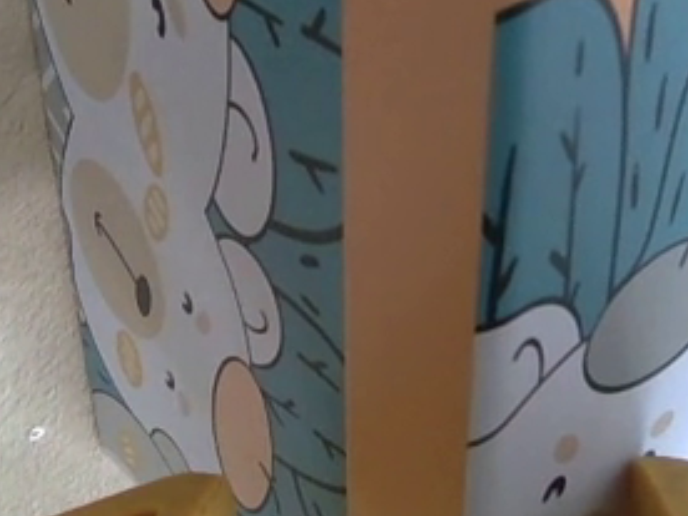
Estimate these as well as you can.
For the orange cardboard box at pixel (447, 185) and the point at (287, 367), which is farther from the camera?
point at (287, 367)
What's the z-distance of the point at (145, 387) from the camera? Give it in millimeters. Just the number.
119
If I'm looking through this camera, how far away is the point at (569, 432)? Give it in millimeters. Just the number.
77
I'd like the distance from the camera to the point at (188, 248). Give it in millimeters. Just the number.
95
Relative to the camera, is the point at (46, 377) farther off than the point at (312, 180)? Answer yes or no.
Yes
